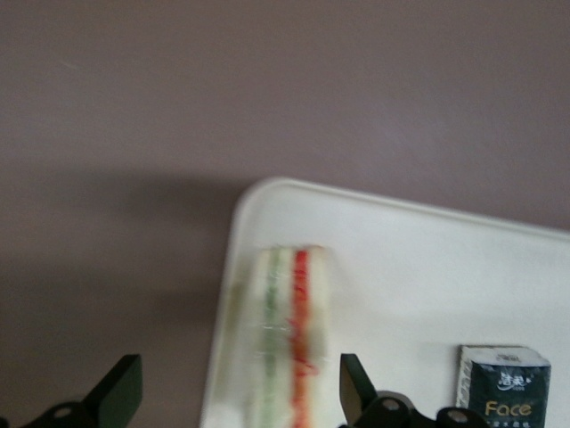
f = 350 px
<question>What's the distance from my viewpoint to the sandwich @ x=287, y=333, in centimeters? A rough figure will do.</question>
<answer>21 cm</answer>
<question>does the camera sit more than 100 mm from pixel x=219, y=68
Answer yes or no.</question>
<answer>yes</answer>
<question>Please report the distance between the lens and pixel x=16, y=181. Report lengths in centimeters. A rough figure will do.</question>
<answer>26 cm</answer>
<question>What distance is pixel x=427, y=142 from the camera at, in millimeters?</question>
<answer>247 mm</answer>
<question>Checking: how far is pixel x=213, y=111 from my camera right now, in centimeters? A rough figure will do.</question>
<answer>25 cm</answer>
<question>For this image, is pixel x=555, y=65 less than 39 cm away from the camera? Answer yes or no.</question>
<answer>yes</answer>
